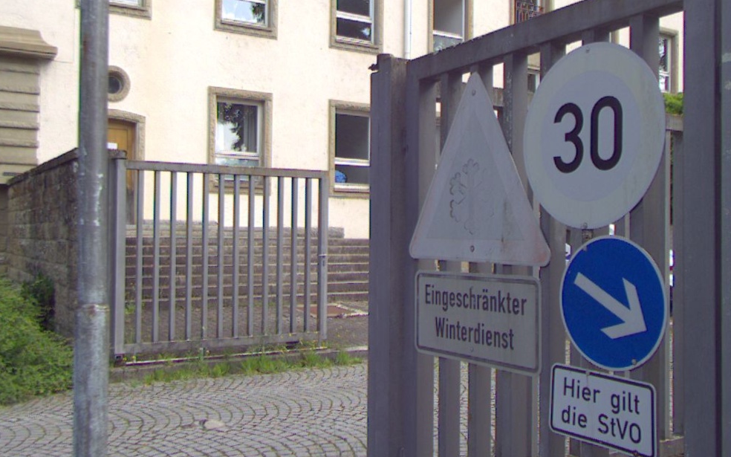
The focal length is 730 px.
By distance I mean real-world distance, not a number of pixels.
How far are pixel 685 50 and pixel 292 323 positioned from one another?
29.5 feet

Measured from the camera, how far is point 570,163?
2.44 meters

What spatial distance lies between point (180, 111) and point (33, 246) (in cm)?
603

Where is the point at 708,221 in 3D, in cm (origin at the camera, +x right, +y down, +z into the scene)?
(94, -2, 208)

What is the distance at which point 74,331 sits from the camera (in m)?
7.98

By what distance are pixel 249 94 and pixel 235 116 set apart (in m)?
2.59

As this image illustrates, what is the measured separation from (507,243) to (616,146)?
1.78 feet

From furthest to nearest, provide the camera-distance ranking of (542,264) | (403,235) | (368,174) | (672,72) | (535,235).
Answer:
(542,264)
(368,174)
(403,235)
(535,235)
(672,72)

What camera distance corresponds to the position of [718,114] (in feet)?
6.70

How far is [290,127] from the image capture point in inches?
670

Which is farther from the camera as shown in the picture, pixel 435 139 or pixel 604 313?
pixel 604 313

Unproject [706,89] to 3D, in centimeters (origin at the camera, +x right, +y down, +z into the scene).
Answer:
(96, -38, 212)

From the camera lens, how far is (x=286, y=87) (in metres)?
17.0

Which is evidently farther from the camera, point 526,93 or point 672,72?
point 526,93

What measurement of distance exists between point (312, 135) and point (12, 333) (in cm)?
1091

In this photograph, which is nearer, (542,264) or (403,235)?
(403,235)

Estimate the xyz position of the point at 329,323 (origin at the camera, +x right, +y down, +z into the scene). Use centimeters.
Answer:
(-57, 139, 1115)

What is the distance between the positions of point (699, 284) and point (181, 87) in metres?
14.6

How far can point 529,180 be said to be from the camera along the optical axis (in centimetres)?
267

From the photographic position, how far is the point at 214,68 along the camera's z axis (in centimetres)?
1600

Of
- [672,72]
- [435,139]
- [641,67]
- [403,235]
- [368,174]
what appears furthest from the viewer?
[368,174]

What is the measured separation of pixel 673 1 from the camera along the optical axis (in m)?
2.17

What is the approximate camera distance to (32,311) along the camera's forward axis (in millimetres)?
8847
